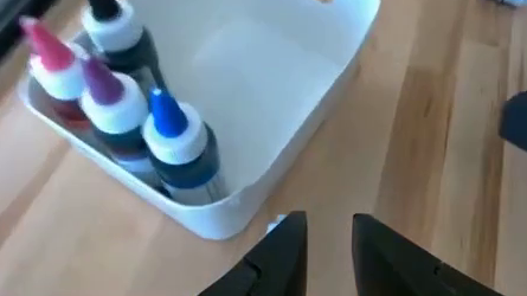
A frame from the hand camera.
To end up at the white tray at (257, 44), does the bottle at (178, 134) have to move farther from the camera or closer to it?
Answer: farther
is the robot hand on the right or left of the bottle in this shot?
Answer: right
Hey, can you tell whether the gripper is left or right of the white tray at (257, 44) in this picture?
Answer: right
